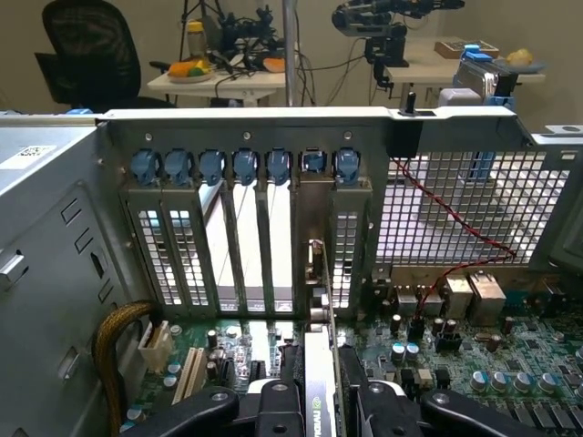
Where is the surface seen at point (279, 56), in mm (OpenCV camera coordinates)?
(-59, -838, 1802)

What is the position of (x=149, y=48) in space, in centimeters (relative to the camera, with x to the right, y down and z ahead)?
(-110.6, -136.7, 278.6)

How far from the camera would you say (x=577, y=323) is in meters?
0.26

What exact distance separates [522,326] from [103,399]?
0.919 ft

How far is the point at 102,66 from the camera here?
2.20m

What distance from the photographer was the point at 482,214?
0.23m

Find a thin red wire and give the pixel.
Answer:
(461,221)

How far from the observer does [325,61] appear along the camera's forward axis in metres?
2.47

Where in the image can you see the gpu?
(319,369)

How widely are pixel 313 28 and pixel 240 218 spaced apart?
2.37 metres

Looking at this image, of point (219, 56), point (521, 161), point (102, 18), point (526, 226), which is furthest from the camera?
point (102, 18)

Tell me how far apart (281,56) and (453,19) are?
1.34 m

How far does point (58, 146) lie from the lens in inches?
6.70

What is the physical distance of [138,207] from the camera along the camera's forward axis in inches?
8.52

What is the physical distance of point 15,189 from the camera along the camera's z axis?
139mm

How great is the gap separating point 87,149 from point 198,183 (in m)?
0.06

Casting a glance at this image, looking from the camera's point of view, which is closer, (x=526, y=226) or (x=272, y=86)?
(x=526, y=226)

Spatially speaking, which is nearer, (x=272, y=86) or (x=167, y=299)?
(x=167, y=299)

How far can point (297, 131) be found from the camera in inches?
7.90
